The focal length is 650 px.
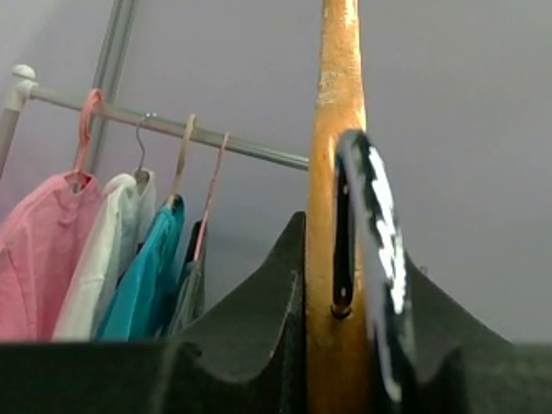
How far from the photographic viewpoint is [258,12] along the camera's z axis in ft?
3.51

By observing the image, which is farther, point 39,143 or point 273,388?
point 39,143

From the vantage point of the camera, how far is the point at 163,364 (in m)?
0.04

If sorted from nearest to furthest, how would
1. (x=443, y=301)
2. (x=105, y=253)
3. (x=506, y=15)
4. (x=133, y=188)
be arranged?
(x=443, y=301), (x=105, y=253), (x=133, y=188), (x=506, y=15)

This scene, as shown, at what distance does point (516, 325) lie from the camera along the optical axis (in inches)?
35.75

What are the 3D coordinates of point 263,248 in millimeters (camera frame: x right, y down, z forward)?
(-18, 65, 1061)

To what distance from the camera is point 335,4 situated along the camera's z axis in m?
0.19

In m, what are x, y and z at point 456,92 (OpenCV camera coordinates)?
(0.269, -0.171, 0.937)

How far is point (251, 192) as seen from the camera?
1064 millimetres

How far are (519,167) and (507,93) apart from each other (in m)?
0.11

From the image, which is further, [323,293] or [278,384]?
[323,293]

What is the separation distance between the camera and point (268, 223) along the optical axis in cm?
105.6

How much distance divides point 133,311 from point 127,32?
0.67 m

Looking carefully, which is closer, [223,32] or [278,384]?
[278,384]

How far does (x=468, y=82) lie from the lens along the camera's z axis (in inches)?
36.62

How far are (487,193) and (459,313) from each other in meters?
0.88

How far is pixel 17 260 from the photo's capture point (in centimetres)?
71.6

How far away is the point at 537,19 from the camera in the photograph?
0.89 m

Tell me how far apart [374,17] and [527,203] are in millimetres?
369

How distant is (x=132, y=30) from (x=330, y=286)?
113.4 cm

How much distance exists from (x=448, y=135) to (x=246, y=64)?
1.174 ft

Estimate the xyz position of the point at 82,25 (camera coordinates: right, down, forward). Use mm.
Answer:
(-325, -307, 1112)

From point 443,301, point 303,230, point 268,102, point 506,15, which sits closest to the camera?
point 443,301
